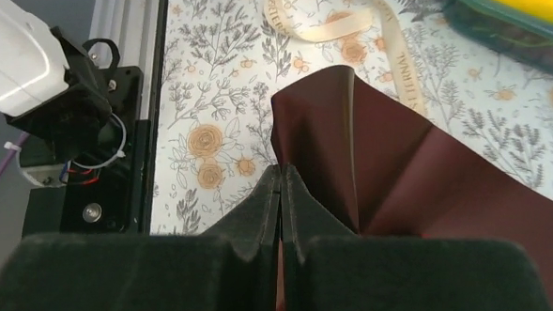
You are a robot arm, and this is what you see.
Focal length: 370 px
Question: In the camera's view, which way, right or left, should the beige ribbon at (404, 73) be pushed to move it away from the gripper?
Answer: right

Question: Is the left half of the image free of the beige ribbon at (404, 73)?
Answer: yes

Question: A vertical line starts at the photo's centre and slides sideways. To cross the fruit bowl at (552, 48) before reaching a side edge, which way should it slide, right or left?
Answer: right

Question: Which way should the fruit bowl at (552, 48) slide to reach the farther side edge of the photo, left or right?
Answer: left

